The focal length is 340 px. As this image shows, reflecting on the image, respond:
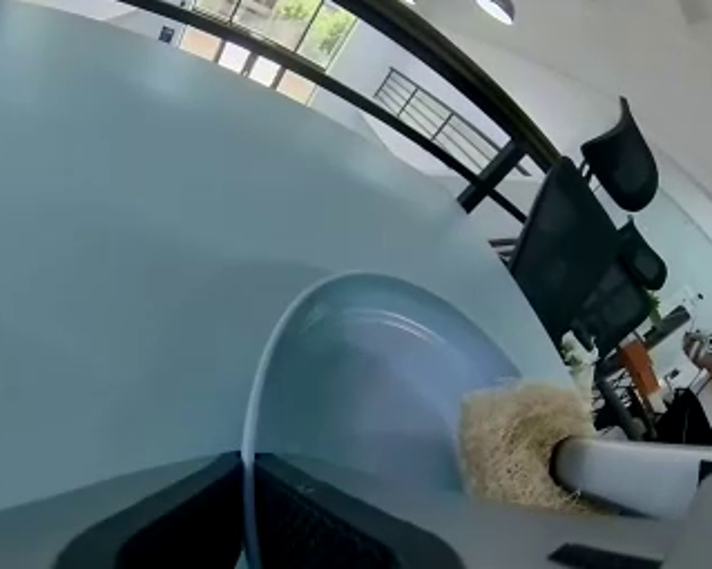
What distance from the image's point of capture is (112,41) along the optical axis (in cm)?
31.0

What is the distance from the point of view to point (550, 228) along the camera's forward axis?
72.2cm

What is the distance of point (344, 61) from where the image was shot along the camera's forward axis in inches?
233.87

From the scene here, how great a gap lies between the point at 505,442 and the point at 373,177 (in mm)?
397

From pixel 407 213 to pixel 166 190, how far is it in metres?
0.336

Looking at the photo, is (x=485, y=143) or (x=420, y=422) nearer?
(x=420, y=422)

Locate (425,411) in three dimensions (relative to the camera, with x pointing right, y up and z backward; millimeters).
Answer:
(42, -73, -194)

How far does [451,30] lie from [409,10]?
6319 millimetres

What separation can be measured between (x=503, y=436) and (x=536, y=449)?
0.068 ft

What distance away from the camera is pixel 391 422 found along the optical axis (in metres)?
0.172

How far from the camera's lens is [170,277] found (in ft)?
0.480

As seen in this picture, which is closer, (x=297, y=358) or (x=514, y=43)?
(x=297, y=358)

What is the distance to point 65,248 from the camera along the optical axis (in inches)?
4.49

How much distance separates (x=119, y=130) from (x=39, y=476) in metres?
0.238

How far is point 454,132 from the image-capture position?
5306mm

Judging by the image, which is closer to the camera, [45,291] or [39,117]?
[45,291]

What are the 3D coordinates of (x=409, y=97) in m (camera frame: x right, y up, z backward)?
(1.150, 3.487, -6.067)

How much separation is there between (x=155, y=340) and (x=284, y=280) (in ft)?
0.313

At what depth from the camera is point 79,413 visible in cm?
8.2

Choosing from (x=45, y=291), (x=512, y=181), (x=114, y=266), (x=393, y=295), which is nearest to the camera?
(x=45, y=291)

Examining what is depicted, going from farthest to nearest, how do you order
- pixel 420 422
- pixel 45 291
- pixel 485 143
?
pixel 485 143
pixel 420 422
pixel 45 291

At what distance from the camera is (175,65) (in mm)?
356

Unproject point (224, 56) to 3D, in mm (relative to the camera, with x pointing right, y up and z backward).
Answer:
(-2192, 4328, -5219)
